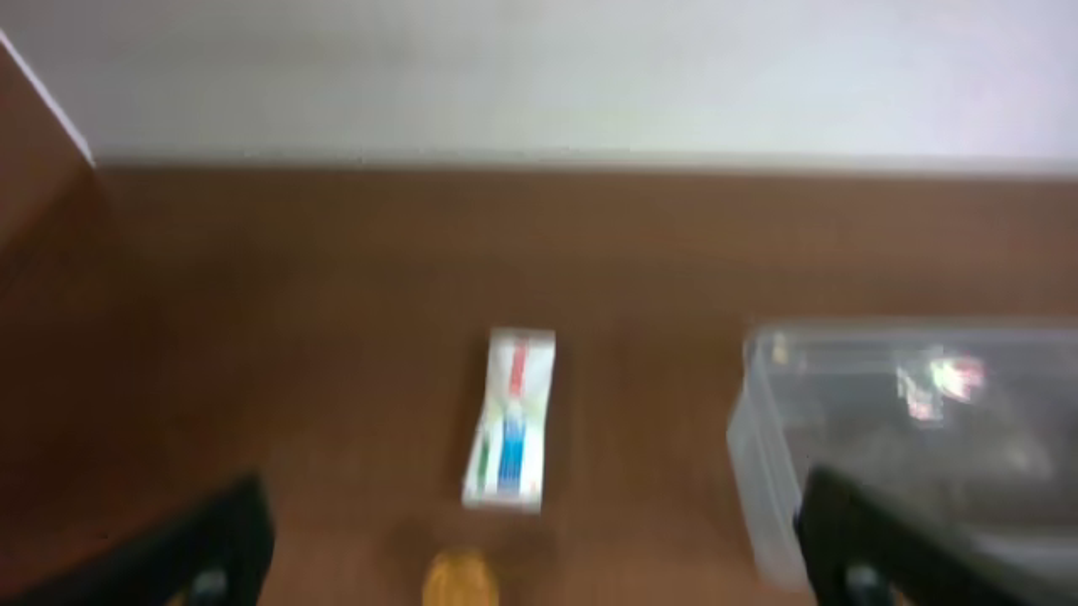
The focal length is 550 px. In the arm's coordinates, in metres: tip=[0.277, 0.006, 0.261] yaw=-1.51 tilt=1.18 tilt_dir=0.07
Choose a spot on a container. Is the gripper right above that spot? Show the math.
Container: pixel (930, 406)
Going straight down, the gripper lands: below the image
Error right in the image ~ 0.295 m
Error up in the image ~ 0.178 m
Image right, in the arm's axes = (cos(yaw), sin(yaw)) = (cos(-1.51), sin(-1.51)) = (0.061, -0.998)
Image up, in the arm's axes = (-sin(yaw), cos(yaw)) = (0.998, 0.061)
Move = error right * image right + error up * image up = 0.295 * (0.061, -0.998) + 0.178 * (0.998, 0.061) = (0.196, -0.284) m
New position = tip + move = (0.277, 0.006) + (0.196, -0.284) = (0.473, -0.278) m
Length of the move = sqrt(0.196**2 + (-0.284)**2) = 0.345 m
Lined up (within 0.02 m)? 0.345 >= 0.02, so no
